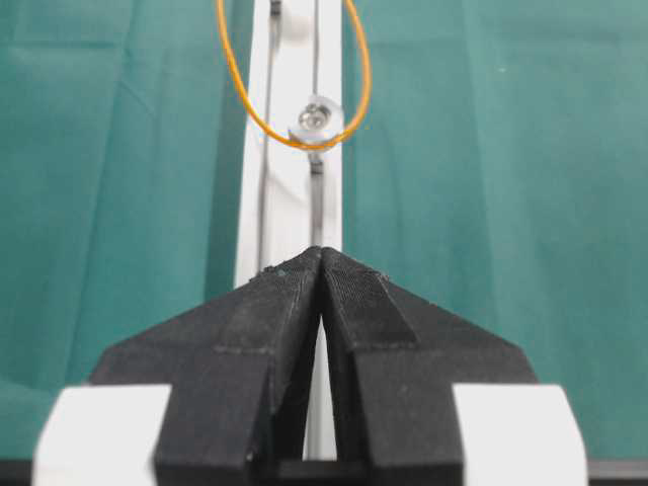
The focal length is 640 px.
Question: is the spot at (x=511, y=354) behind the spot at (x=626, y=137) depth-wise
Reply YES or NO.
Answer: NO.

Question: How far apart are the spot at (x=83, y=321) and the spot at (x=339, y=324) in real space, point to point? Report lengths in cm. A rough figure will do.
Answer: Roughly 33 cm.

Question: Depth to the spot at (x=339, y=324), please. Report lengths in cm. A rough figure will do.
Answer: Roughly 7 cm.

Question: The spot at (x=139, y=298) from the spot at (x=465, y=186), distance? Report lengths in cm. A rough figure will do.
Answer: Roughly 21 cm.

